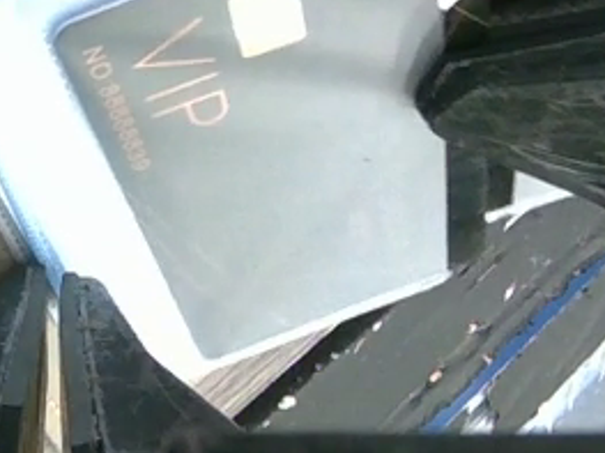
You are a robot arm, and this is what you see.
**Question:** is the spot at (353, 88) nearer to camera compared to the spot at (564, 226)
**Answer:** yes

**Question:** Could you tell me how far apart the spot at (205, 274) and the spot at (196, 256) really are? Tell me briefly.
**Answer:** 5 mm or so.

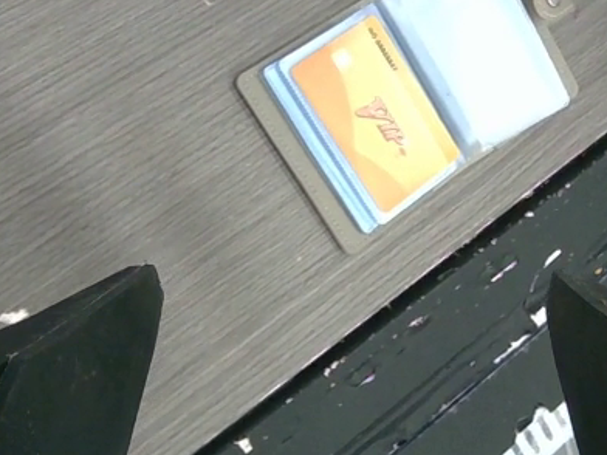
**Question:** is the spot at (600, 410) nearer to camera compared to the spot at (161, 220)
**Answer:** yes

**Question:** Could you tell me how far apart the spot at (445, 218) and the spot at (67, 183) really are? Tell me briefly.
**Answer:** 188 mm or so.

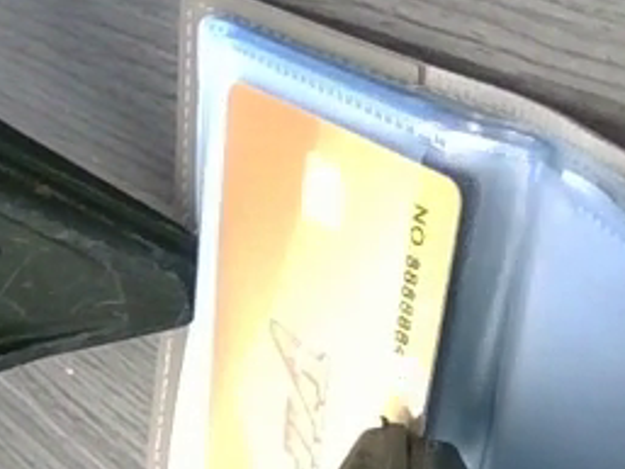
**Question:** is the spot at (533, 441) nearer to camera compared to the spot at (263, 358)
**Answer:** yes

**Question:** Could you tell me how far apart the spot at (176, 8) and the spot at (263, 358) really are? Tell me briefly.
**Answer:** 69 mm or so.

